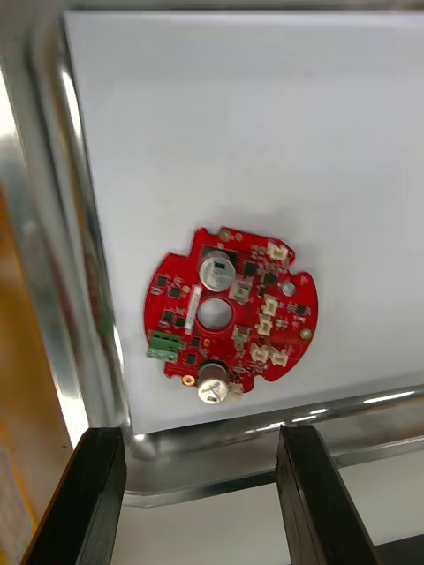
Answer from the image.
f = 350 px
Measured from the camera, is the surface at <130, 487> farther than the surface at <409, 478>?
no
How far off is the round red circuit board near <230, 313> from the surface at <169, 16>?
5.4 inches
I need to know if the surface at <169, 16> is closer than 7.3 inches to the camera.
yes
